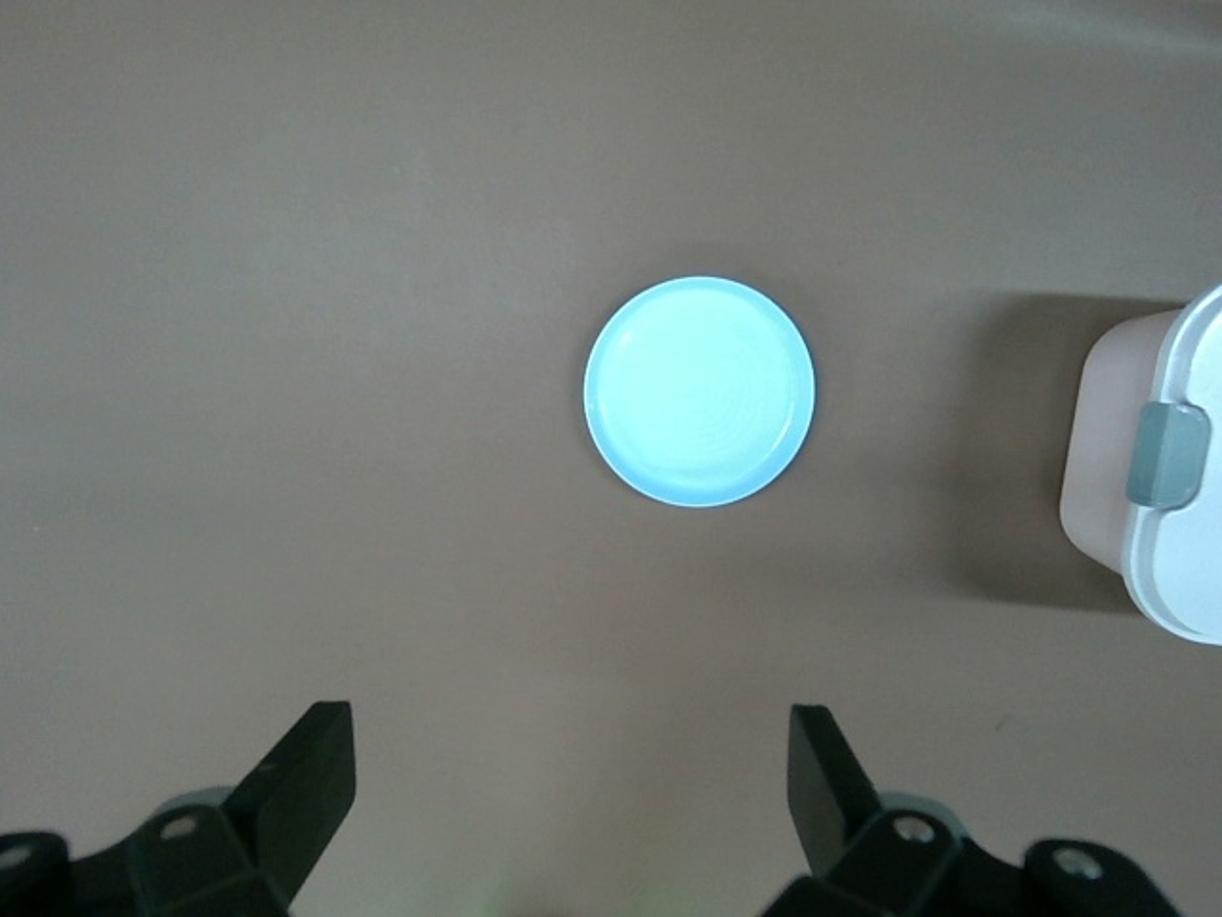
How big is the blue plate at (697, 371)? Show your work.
Physical size ≈ 18.6 cm
Opposite edges: (585, 391), (814, 391)
Size in pixels = 814 - 585 = 229 px
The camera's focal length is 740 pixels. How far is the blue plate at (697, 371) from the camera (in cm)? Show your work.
Depth = focal length · physical size / size in pixels = 740 · 18.6 / 229 = 60.1 cm
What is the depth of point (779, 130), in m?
0.584
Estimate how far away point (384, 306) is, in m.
0.621
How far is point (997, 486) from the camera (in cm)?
61.5
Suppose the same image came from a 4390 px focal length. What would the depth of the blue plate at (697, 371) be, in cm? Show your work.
Depth = focal length · physical size / size in pixels = 4390 · 18.6 / 229 = 356.6 cm
